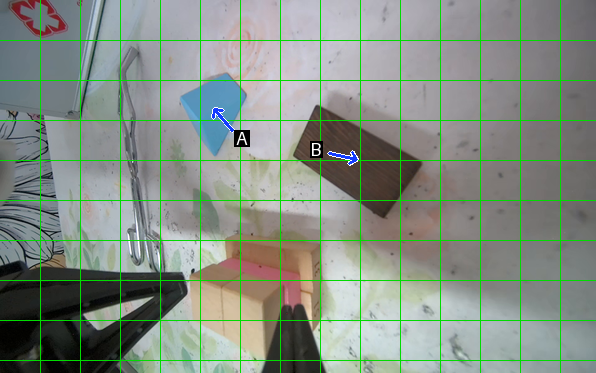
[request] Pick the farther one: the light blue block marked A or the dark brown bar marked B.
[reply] light blue block
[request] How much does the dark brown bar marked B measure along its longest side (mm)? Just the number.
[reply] 59
